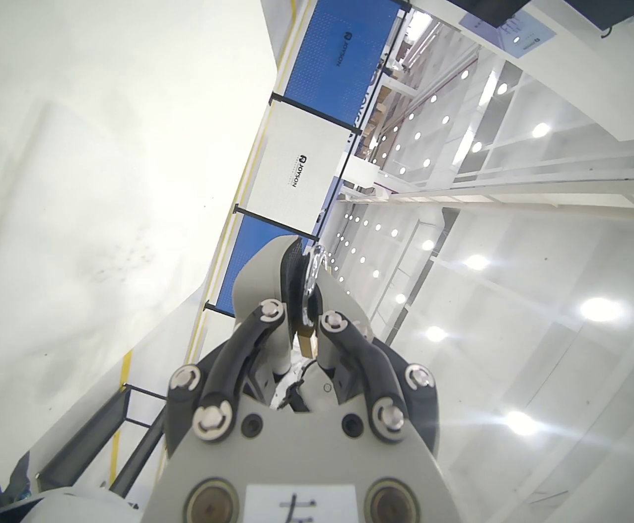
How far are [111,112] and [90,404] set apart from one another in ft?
7.710

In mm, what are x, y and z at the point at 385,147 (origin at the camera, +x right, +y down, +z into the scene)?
(3807, -6331, 13214)

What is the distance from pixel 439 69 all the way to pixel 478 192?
691.1 centimetres

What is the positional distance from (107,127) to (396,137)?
15126 millimetres

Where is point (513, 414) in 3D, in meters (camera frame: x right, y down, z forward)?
(5.549, 4.310, 6.406)

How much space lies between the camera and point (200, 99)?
0.962 ft

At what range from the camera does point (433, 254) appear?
10.038 m

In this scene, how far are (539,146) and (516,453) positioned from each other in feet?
28.712

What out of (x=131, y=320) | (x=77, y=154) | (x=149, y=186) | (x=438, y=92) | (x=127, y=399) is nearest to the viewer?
(x=77, y=154)

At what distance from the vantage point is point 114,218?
231 millimetres

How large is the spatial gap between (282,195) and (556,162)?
784.2 centimetres

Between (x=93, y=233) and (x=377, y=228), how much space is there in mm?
12561

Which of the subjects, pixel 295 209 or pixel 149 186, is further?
pixel 295 209

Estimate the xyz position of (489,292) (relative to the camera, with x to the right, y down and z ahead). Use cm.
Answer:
(573.9, 101.6, 789.9)

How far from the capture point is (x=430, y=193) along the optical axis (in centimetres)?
963.1

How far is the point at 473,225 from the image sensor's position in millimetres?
8947

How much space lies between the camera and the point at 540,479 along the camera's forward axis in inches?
215.11

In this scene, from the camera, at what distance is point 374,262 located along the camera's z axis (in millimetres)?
11866

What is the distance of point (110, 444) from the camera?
2063 mm

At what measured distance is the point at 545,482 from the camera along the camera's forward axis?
5361 millimetres

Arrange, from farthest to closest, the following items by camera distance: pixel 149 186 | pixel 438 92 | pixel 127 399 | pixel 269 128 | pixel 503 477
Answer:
pixel 438 92 > pixel 503 477 > pixel 269 128 > pixel 127 399 > pixel 149 186

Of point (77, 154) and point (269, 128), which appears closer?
point (77, 154)

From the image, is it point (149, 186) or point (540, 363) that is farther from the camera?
point (540, 363)
